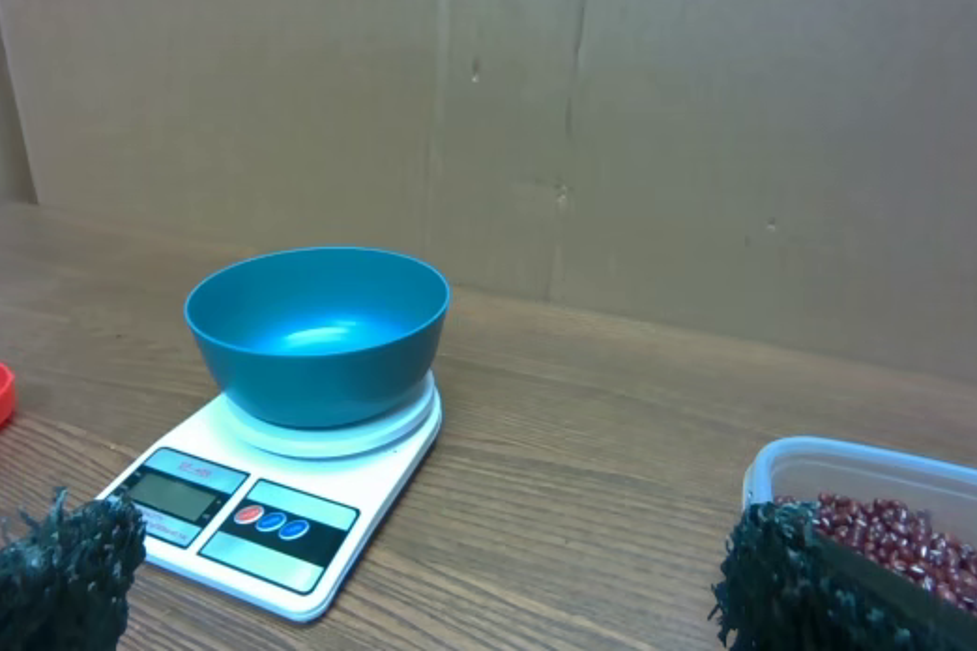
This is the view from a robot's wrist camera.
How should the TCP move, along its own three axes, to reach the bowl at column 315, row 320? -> 100 mm left, 132 mm down, 355 mm forward
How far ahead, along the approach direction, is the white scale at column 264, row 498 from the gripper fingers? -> 194 mm
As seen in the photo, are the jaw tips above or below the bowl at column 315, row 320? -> below
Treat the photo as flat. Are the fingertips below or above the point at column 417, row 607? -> above
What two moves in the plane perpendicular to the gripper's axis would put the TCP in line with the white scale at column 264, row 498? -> 100 mm left, 166 mm down
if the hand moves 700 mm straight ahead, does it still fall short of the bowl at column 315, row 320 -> no
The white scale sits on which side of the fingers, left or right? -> left
